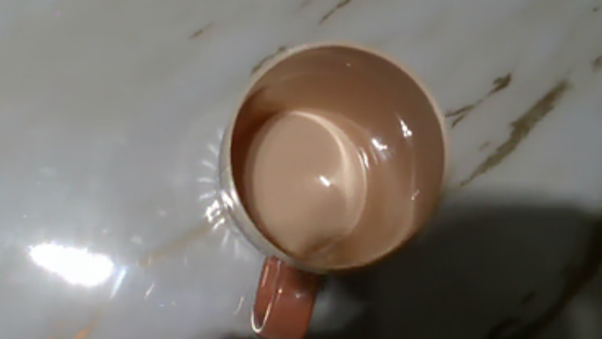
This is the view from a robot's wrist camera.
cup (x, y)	(334,156)
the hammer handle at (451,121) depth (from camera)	hammer handle not found
